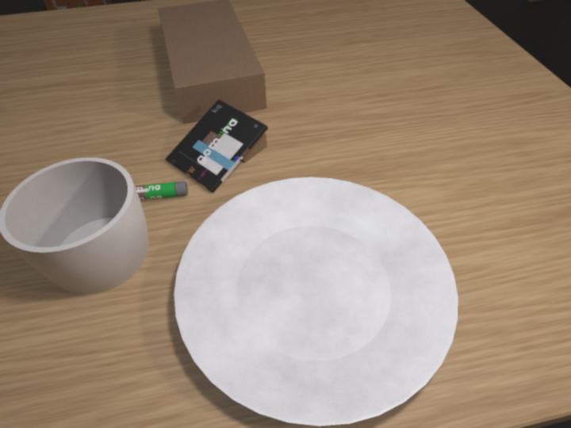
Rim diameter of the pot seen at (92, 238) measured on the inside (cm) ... 9.8 centimetres
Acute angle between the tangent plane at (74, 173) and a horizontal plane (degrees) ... 89°
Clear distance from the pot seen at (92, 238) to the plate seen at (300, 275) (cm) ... 3.9 centimetres
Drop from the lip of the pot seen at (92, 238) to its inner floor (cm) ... 7.3 centimetres
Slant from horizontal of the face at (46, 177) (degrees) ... 90°
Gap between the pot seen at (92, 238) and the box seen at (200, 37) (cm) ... 15.7 centimetres
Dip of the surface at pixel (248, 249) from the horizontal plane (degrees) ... 17°
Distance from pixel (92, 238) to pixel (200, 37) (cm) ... 37.5 centimetres
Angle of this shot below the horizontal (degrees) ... 49°
